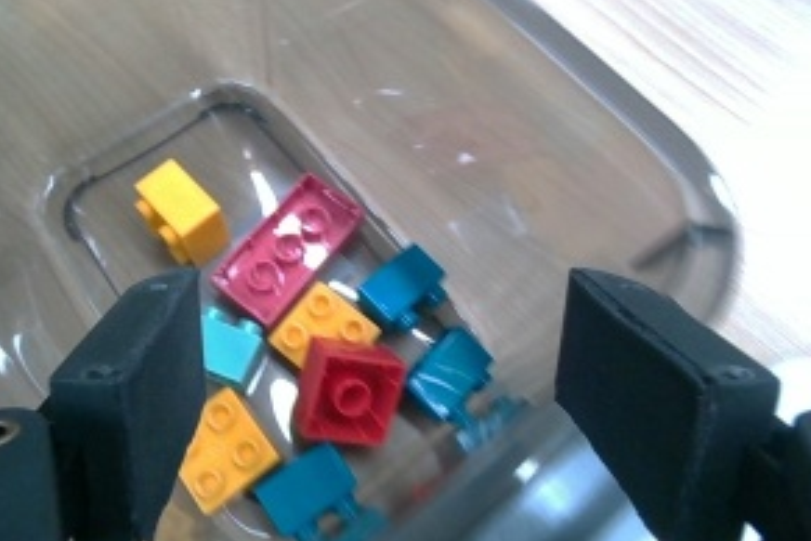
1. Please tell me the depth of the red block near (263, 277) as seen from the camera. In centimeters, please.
24.4 centimeters
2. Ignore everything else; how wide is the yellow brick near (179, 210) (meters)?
0.024 meters
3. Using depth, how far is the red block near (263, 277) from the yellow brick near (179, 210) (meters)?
0.042 meters
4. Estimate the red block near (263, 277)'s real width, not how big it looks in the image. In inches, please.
1.2 inches
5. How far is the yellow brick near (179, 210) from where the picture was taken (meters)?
0.233 meters
